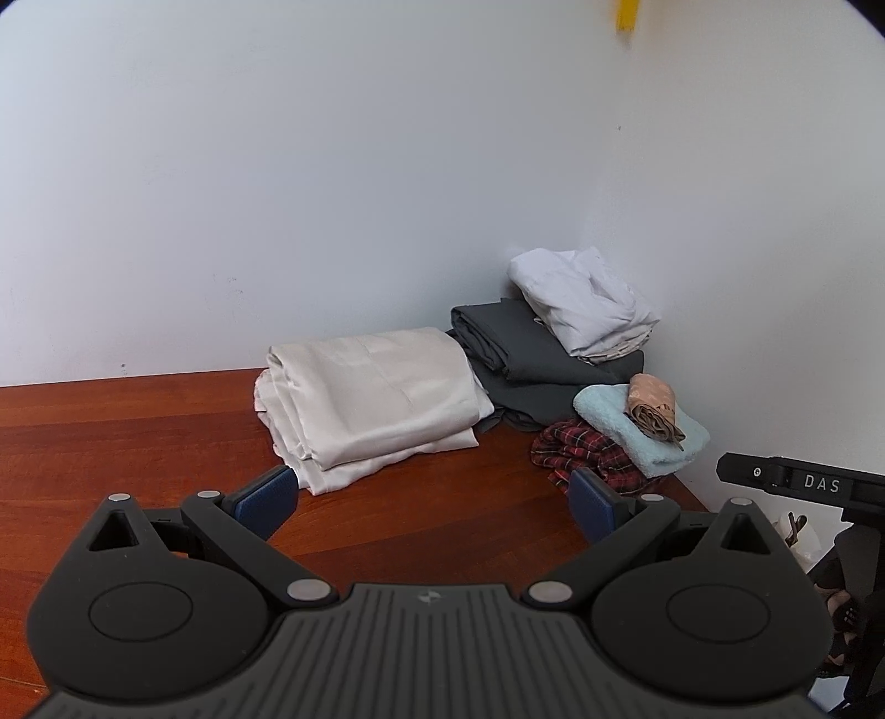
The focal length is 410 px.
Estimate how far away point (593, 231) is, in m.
0.757
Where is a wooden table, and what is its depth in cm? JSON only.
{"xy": [139, 432], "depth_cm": 44.8}
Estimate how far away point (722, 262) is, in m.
0.523
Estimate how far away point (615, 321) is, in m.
0.584
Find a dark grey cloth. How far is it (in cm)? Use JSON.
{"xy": [515, 349], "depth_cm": 55.9}
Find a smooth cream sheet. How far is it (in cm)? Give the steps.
Location: (371, 399)
Opposite edges: (268, 429), (470, 366)
Apparent size = √((470 − 268)² + (429 − 366)²) = 212 px
True size ≈ 28.2 cm
Distance from the camera = focal length × true size ÷ apparent size = 410 × 28.2 ÷ 212 = 54.5 cm
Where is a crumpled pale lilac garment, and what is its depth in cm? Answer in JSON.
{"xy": [587, 302], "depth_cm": 59.5}
